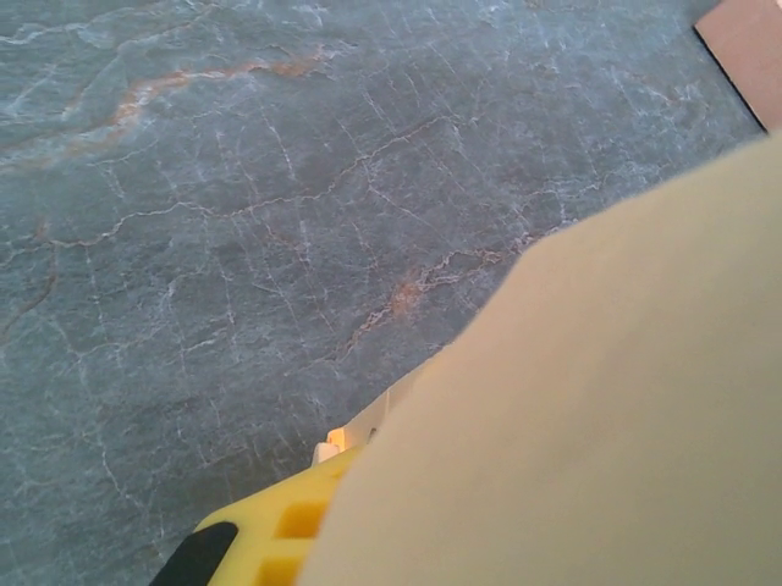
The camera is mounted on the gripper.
In the end effector frame, the vertical misalignment between the approach axis and the cardboard at x=739, y=31 is 3.6 inches up.
The remaining forward travel before the fingers are even with the cardboard at x=739, y=31 is 11.0 inches.
Centering the tool tip on the cardboard at x=739, y=31 calls for a sideways translation of 8.6 inches right.
